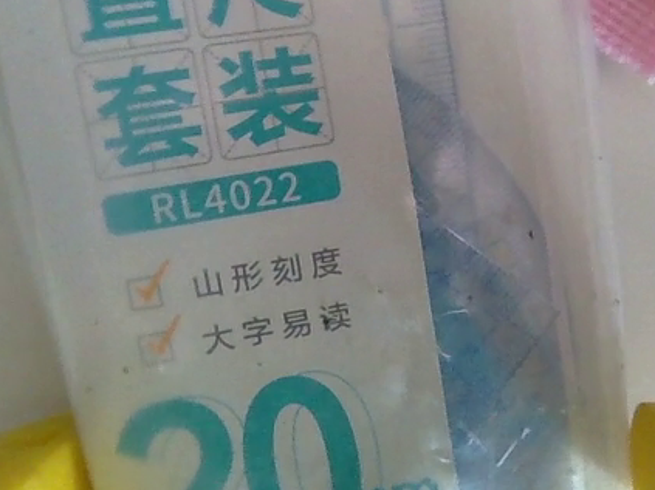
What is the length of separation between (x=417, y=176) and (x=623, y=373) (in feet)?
0.17

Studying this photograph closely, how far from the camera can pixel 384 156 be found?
0.279ft

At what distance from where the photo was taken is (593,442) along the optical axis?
0.10 m

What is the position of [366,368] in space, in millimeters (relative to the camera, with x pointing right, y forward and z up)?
(6, 88, -18)

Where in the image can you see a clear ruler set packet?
[259,226]

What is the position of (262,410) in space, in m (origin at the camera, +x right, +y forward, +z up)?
(-0.009, 0.086, -0.023)

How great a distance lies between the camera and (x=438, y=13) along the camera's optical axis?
8.3cm

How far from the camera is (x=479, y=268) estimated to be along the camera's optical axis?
9.0cm

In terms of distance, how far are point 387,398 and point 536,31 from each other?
0.191 feet

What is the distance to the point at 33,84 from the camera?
0.266 feet

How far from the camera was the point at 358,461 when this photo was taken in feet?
0.29

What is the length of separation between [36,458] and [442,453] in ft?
0.18

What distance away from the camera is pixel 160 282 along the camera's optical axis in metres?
0.08

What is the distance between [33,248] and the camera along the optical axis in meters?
0.10

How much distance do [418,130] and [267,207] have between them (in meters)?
0.02
